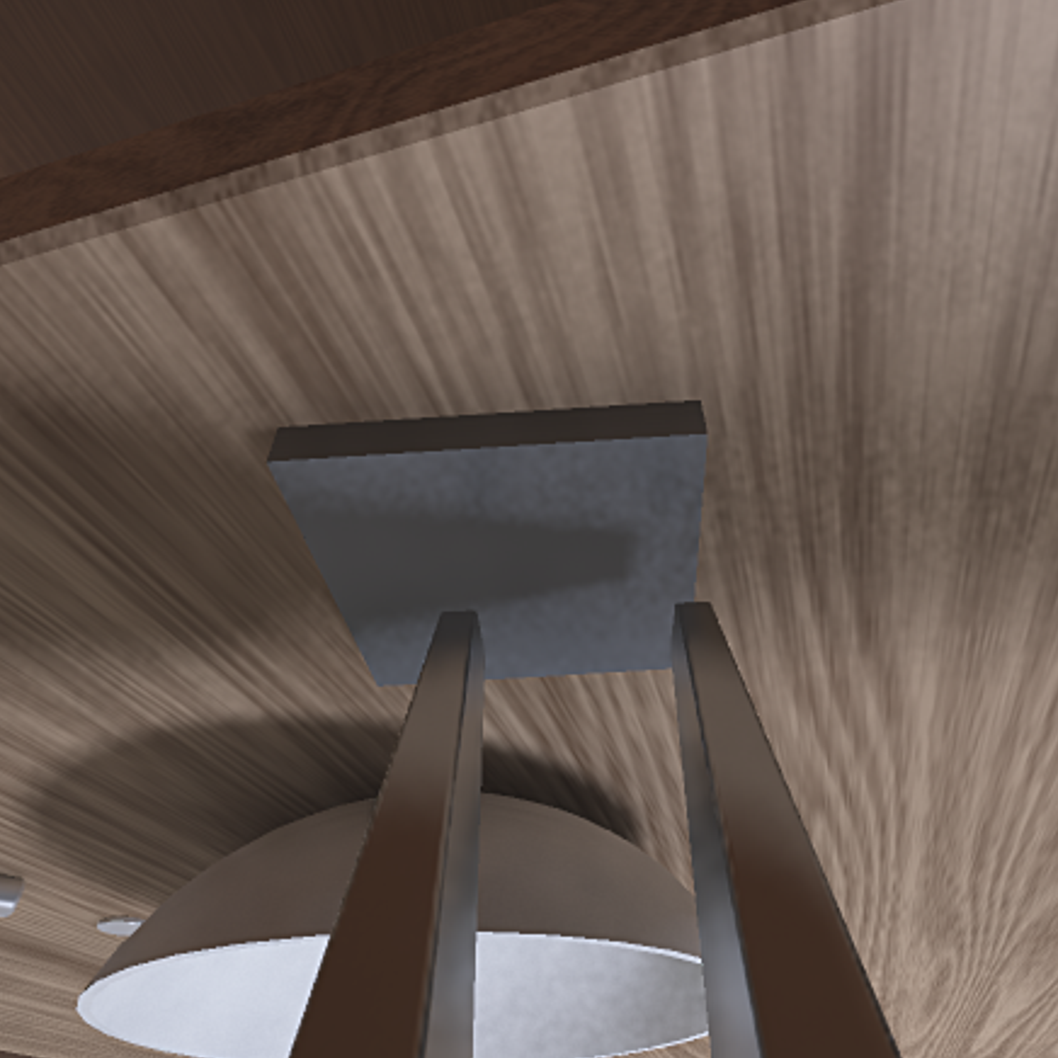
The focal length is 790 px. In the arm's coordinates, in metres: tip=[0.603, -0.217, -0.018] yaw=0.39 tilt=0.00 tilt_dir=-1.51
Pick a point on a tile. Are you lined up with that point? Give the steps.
Tile: at (505, 532)
Going straight down, the gripper lands at: (574, 556)
Offset right in the image ≈ -0.011 m
Offset up in the image ≈ 0.007 m
Image right, in the arm's axes = (cos(yaw), sin(yaw)) = (cos(0.39), sin(0.39)) = (0.925, 0.380)
Image up, in the arm's axes = (-sin(yaw), cos(yaw)) = (-0.380, 0.925)
Move = offset right * image right + offset up * image up = -0.011 * (0.925, 0.380) + 0.007 * (-0.380, 0.925) = (-0.013, 0.002) m
Target = tip + move = (0.603, -0.217) + (-0.013, 0.002) = (0.590, -0.215) m
Distance to move = sqrt((-0.013)^2 + 0.002^2) = 0.013 m
Lined up (within 0.02 m)? 0.013 < 0.02, so yes
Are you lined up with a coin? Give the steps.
Coin: at (120, 925)
Going straight down, the gripper lands at: (574, 556)
Offset right in the image ≈ -0.177 m
Offset up in the image ≈ -0.217 m
Image right, in the arm's axes = (cos(yaw), sin(yaw)) = (cos(0.39), sin(0.39)) = (0.925, 0.380)
Image up, in the arm's axes = (-sin(yaw), cos(yaw)) = (-0.380, 0.925)
Move = offset right * image right + offset up * image up = -0.177 * (0.925, 0.380) + (-0.217) * (-0.380, 0.925) = (-0.081, -0.268) m
Target = tip + move = (0.603, -0.217) + (-0.081, -0.268) = (0.522, -0.485) m
Distance to move = sqrt((-0.081)^2 + (-0.268)^2) = 0.280 m
Lined up (within 0.02 m)? 0.280 >= 0.02, so no
